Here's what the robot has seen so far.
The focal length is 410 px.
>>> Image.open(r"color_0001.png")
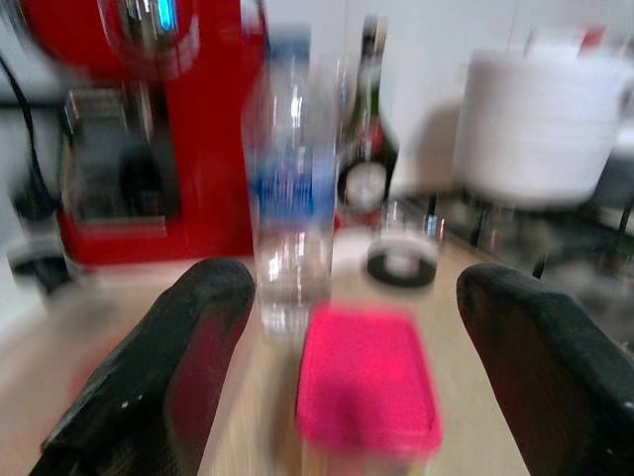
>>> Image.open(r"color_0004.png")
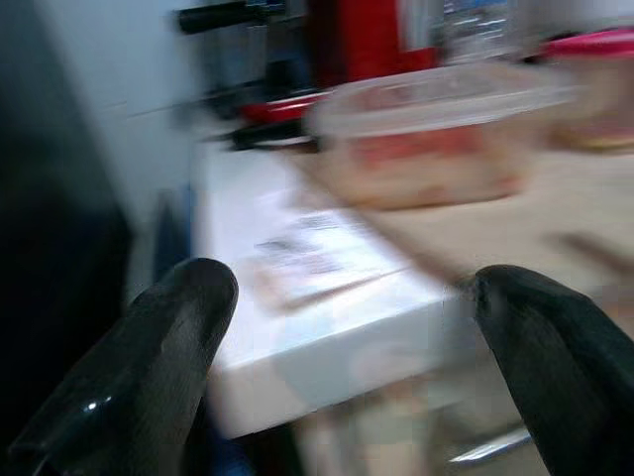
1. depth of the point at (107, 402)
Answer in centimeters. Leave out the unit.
5.6
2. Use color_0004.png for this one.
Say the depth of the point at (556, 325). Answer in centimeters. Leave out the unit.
6.9
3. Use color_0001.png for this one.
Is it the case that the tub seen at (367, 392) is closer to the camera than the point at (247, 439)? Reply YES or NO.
YES.
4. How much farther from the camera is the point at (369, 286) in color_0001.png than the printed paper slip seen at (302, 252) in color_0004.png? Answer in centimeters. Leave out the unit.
20.3
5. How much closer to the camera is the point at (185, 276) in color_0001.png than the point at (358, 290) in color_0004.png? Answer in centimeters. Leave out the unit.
7.0
